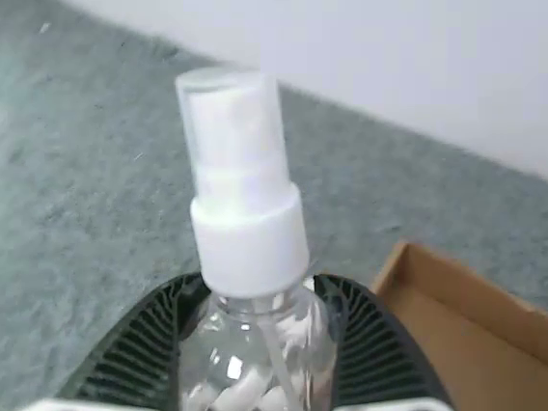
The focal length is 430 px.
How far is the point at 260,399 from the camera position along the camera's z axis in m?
0.103

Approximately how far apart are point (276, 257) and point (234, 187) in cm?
2.0

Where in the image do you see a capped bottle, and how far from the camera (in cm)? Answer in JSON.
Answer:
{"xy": [243, 225], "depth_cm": 9.7}

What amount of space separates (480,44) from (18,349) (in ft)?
1.638

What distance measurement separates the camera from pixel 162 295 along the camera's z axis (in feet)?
0.363

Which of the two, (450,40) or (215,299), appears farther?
(450,40)

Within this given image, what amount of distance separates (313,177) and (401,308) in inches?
6.72

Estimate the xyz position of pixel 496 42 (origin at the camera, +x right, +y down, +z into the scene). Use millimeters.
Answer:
(216, -158, 417)

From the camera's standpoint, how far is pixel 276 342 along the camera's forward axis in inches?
4.21

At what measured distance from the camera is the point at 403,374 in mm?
85

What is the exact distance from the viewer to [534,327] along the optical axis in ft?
1.157

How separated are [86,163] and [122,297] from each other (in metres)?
0.171

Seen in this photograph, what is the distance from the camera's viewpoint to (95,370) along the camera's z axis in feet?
0.285

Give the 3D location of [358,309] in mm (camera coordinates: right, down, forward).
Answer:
(21, 25, 106)

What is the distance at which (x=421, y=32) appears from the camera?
17.54 inches

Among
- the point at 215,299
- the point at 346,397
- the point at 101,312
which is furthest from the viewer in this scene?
the point at 101,312

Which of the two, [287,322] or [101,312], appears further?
[101,312]

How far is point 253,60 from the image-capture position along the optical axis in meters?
0.594
